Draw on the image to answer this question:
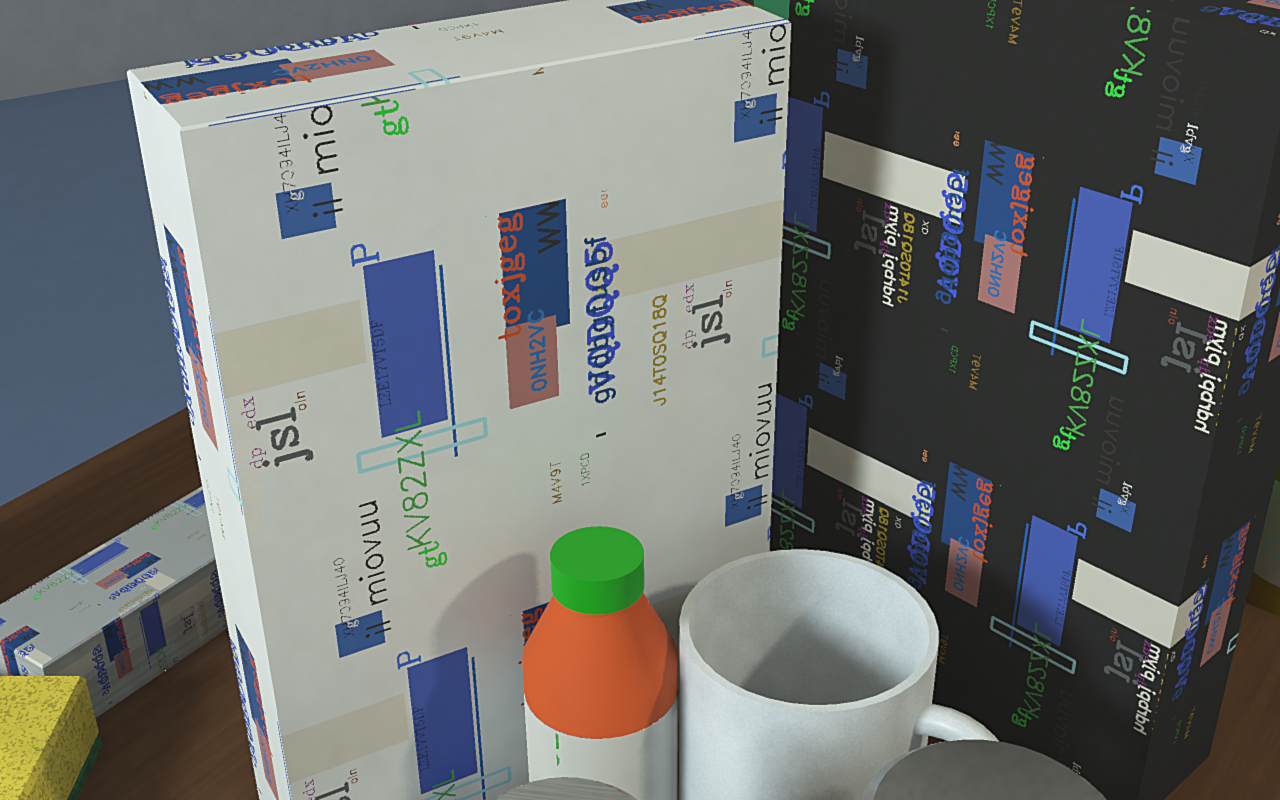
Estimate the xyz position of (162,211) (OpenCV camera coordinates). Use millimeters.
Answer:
(-139, -55, 441)

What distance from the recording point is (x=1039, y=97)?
0.476 m

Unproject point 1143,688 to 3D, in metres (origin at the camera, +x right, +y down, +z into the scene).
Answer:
(0.176, 0.101, 0.529)

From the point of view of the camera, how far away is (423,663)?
1.674 feet

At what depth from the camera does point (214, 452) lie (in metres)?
0.468

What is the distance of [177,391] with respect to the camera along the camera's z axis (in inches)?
97.60

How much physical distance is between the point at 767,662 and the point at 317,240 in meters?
0.237

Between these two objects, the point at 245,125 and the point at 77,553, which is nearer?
the point at 245,125

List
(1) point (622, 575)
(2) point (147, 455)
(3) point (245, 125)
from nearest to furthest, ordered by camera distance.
(3) point (245, 125), (1) point (622, 575), (2) point (147, 455)

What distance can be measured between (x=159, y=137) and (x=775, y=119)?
18.9cm

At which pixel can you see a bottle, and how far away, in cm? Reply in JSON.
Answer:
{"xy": [602, 672], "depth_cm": 48.0}

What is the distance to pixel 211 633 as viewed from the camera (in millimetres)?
658

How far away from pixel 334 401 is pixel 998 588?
0.261 meters

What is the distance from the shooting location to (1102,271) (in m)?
0.481

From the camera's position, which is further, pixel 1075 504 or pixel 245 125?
pixel 1075 504

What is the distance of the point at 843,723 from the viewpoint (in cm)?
46.5

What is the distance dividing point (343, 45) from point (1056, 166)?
22.5 centimetres

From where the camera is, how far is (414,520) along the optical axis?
48.2 cm
